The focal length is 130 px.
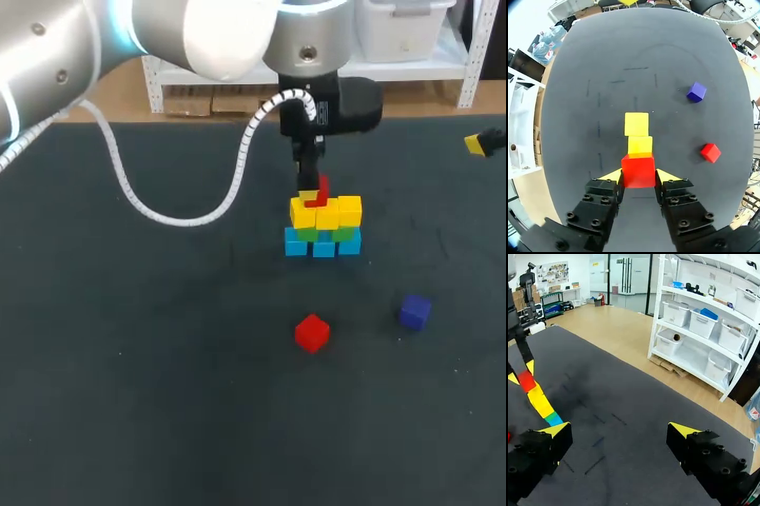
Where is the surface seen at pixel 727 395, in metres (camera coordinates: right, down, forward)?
(1.131, 0.194, 1.298)

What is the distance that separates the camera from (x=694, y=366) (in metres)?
1.411

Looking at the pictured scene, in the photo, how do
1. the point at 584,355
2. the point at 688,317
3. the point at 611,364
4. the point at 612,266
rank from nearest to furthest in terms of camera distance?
the point at 611,364 < the point at 584,355 < the point at 688,317 < the point at 612,266

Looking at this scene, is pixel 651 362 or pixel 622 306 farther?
pixel 622 306

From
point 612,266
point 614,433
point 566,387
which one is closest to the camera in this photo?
point 614,433

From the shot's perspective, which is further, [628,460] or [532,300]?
[532,300]

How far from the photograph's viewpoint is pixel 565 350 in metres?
0.498

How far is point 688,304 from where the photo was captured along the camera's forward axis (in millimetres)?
1327

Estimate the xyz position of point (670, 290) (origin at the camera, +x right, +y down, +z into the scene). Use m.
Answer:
(0.384, -0.902, 1.091)

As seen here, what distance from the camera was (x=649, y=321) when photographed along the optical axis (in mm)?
2711

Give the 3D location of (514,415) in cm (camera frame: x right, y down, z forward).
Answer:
(-33.9, 10.5, 25.4)

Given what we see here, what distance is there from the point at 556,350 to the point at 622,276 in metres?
3.332

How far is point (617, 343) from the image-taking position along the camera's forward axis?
1903mm

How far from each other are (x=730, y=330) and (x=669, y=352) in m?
0.756

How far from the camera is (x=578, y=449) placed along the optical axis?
0.237 metres

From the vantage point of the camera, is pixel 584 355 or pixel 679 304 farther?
pixel 679 304

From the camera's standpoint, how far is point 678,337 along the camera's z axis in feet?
4.237

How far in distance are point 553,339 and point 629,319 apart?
2.472 m

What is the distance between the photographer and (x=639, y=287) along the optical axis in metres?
2.664

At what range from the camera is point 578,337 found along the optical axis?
22.95 inches

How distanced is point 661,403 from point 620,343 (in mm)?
1692

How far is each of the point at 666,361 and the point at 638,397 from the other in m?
1.336

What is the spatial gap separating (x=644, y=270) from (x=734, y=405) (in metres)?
3.180
